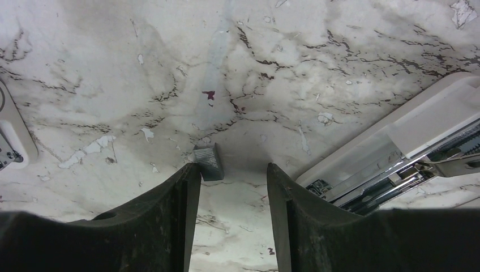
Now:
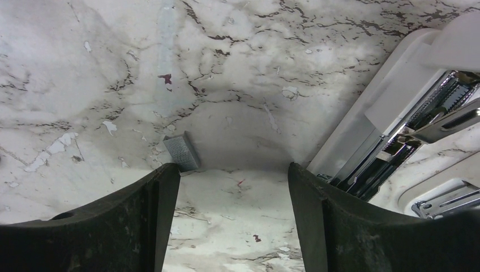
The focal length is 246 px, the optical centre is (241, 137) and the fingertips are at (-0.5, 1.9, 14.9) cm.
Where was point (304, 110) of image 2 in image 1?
[336, 136]
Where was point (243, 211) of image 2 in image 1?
[262, 224]
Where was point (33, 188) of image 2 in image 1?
[63, 184]
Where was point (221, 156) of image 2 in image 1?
[249, 170]
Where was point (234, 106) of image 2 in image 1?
[270, 126]
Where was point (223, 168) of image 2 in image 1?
[250, 182]
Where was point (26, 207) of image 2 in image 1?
[53, 201]
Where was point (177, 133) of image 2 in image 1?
[209, 145]
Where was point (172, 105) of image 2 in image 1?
[211, 119]
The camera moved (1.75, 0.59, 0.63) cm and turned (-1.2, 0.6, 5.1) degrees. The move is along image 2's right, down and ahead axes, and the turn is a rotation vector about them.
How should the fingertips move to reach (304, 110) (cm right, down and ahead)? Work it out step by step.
Same point in image 1: (336, 136)
Lens distortion: small
With the camera's turn undone = (336, 136) rotated by (1.2, -0.6, -5.1) degrees = (332, 123)
Shift in x = 332 - 304 = 28 px
Pixels from centre = 332 - 241 = 91 px
Depth = (focal length × move right - pixels from centre × move ahead) / shift = (246 × 1.75 - 91 × 0.63) / 28 = (430.5 - 57.33) / 28 = 373.17 / 28 = 13.3 cm
Right of the camera = (x - centre x) × depth / focal length = (304 - 241) × 13.3 / 246 = 3.4 cm
Down from the camera = (y - centre y) × depth / focal length = (110 - 137) × 13.3 / 246 = -1.5 cm
From the fingertips = (right, down, depth) - fingertips = (3.4, -1.5, 13.3) - (-0.5, 1.9, 14.9) = (3.9, -3.4, -1.6) cm
Is that point where the fingertips would close? no
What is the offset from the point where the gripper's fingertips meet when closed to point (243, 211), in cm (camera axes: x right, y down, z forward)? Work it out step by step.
Same point in image 1: (262, 224)
Lens distortion: small
With the camera's turn undone = (262, 224) rotated by (1.2, -0.6, -5.1) degrees = (267, 216)
Shift in x = 267 - 243 = 24 px
Pixels from centre = 267 - 241 = 26 px
Depth = (focal length × move right - pixels from centre × move ahead) / shift = (246 × 1.75 - 26 × 0.63) / 24 = (430.5 - 16.38) / 24 = 414.12 / 24 = 17.3 cm
Right of the camera = (x - centre x) × depth / focal length = (243 - 241) × 17.3 / 246 = 0.1 cm
Down from the camera = (y - centre y) × depth / focal length = (211 - 137) × 17.3 / 246 = 5.2 cm
From the fingertips = (right, down, depth) - fingertips = (0.1, 5.2, 17.3) - (-0.5, 1.9, 14.9) = (0.6, 3.3, 2.4) cm
Is that point where the fingertips would close? no
